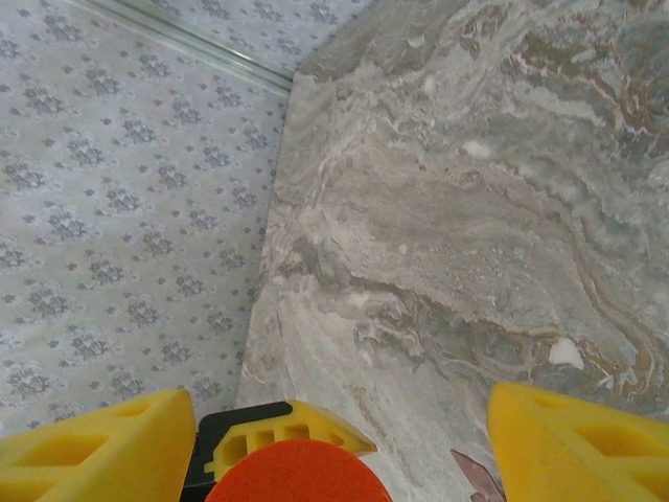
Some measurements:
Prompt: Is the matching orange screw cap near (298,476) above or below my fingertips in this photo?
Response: below

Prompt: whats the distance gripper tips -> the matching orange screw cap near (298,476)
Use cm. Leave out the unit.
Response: 2.0

